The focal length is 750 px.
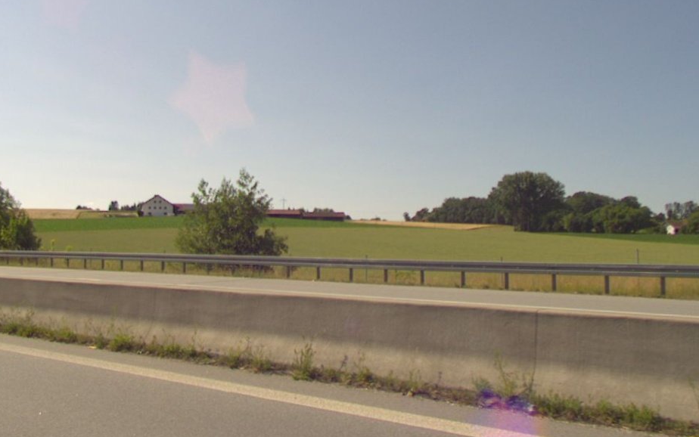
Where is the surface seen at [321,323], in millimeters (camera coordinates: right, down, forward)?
(-304, 1062, 7862)

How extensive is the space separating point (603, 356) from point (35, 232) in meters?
44.8

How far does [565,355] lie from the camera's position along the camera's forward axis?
21.0 feet

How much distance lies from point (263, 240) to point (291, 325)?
24.9 metres

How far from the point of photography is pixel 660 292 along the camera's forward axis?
841 inches

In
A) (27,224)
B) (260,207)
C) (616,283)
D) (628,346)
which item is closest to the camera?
(628,346)

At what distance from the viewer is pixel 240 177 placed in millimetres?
34025

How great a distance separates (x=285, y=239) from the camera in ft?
114

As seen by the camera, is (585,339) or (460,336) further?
(460,336)

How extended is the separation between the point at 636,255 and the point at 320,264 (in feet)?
31.3

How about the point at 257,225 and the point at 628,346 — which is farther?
the point at 257,225

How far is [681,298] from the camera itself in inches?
753

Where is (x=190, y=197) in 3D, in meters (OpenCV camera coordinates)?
(-7.64, -0.99, 35.46)

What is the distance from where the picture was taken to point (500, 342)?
22.2ft

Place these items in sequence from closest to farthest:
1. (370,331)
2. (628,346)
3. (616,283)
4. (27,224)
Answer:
1. (628,346)
2. (370,331)
3. (616,283)
4. (27,224)

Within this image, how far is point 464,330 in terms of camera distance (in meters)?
6.99

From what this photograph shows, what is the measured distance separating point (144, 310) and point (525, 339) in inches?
198

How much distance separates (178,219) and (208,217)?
4.84ft

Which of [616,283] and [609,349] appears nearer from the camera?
[609,349]

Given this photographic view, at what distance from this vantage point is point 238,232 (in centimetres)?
3343

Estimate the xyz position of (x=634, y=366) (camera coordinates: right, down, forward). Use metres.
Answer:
(2.19, 1.12, 6.16)

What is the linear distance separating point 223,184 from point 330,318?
27.3 metres

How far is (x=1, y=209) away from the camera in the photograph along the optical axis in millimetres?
45418
